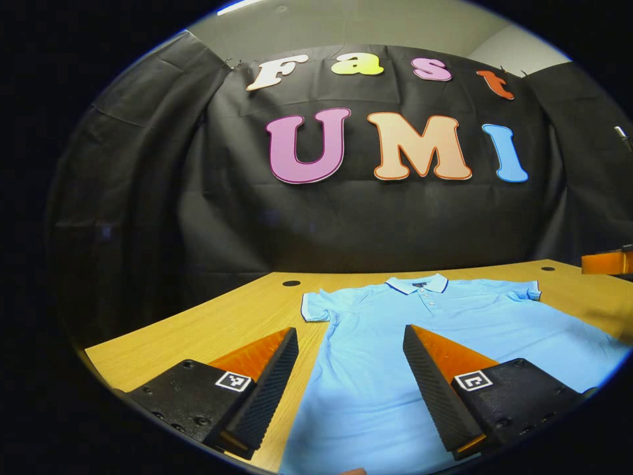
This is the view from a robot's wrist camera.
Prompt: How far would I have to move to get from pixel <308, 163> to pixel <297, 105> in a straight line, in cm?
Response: About 29.4cm.

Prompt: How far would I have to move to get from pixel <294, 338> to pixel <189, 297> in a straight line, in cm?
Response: About 85.5cm.

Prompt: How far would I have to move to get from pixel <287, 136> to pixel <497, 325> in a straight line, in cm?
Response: About 82.9cm.

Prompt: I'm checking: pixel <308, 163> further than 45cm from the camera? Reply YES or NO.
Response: YES.

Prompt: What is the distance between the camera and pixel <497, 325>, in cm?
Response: About 19.9cm.

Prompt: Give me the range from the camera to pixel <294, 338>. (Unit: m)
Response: About 0.132m.

